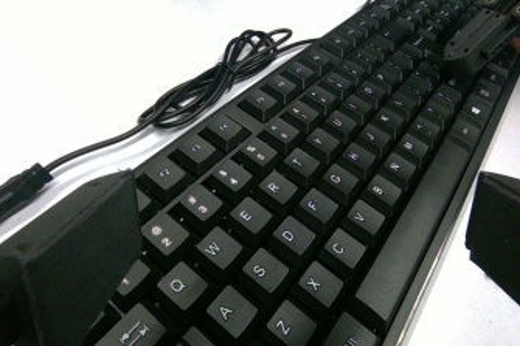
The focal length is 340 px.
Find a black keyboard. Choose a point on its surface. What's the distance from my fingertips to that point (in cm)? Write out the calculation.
Where the fingertips would meet: pixel (301, 182), depth: about 11.4 cm
Black keyboard: pixel (301, 196), depth: about 15.6 cm
Forward = object depth - fingertip depth = 15.6 - 11.4 = 4.2 cm
Right of the fingertips: about 0.4 cm
Down from the fingertips: about 0.9 cm
Total distance = sqrt(forward^2 + right^2 + down^2) = sqrt(4.2^2 + 0.4^2 + 0.9^2) = 4.3 cm
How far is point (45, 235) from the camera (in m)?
0.060
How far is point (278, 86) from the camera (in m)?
0.194
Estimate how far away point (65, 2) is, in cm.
26.0
